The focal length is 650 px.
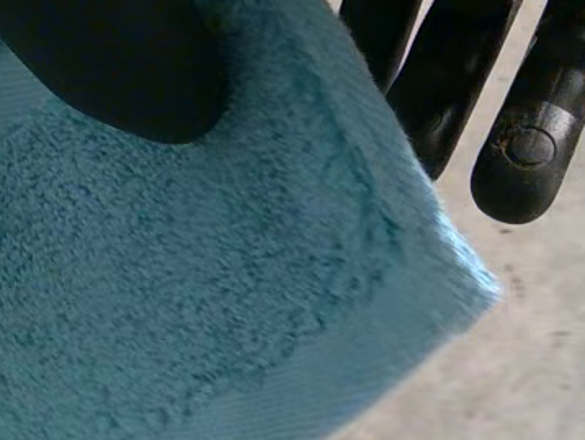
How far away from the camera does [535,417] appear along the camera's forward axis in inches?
25.44

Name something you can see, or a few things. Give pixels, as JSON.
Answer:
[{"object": "towel", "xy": [44, 359]}]

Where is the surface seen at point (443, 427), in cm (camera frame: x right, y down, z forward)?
(14.5, 19.8, 61.4)

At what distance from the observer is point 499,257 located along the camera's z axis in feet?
2.167

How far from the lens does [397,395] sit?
604 millimetres

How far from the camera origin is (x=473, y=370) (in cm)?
63.3

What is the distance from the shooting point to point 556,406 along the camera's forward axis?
655 mm

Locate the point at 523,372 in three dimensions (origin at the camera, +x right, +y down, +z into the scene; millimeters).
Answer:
(235, 155, 650)

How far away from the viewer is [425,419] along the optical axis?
0.610 m

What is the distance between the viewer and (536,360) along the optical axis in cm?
65.5

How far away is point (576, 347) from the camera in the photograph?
67.2 centimetres
